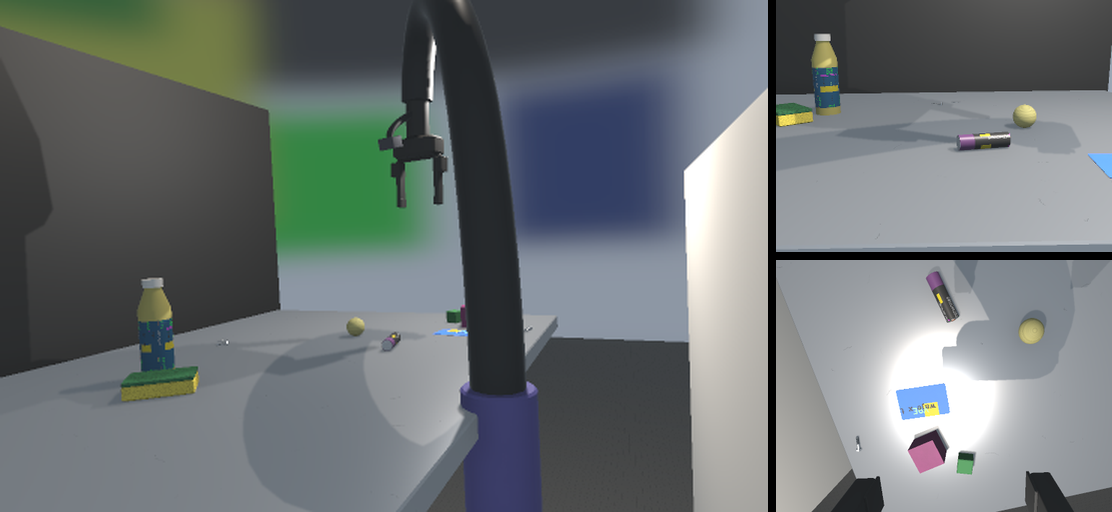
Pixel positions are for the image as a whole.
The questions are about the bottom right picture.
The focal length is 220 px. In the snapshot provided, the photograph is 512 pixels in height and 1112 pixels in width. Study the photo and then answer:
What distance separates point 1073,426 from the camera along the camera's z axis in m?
0.369

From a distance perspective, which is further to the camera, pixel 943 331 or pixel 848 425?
pixel 848 425

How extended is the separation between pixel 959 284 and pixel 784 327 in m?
0.645

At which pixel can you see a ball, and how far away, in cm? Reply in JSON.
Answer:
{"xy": [1031, 331], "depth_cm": 31.5}

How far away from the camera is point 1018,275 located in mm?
339

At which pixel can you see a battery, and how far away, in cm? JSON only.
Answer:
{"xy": [942, 296], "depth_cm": 33.6}

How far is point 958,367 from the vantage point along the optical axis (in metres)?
0.372

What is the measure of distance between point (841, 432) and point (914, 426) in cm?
13.1

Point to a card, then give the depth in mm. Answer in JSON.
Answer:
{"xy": [922, 401], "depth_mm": 388}

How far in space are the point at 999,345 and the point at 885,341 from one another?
0.612 ft

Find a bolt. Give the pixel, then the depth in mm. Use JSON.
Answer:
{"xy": [858, 447], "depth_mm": 409}

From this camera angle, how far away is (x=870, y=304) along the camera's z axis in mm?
369

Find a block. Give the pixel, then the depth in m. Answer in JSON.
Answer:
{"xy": [965, 464], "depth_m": 0.372}

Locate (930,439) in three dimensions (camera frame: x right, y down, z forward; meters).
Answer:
(-0.021, 0.087, 0.357)

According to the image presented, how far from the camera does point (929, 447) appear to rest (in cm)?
35.4

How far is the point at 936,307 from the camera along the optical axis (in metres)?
0.360

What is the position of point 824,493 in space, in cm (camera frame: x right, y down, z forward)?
(-36.3, 32.9, 70.5)

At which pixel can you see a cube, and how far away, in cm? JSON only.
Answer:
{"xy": [927, 451], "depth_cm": 35.5}

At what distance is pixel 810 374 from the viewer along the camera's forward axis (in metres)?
0.793

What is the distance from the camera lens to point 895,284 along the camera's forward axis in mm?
360

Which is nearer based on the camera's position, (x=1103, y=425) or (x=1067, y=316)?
(x=1067, y=316)

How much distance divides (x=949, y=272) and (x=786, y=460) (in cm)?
62.0
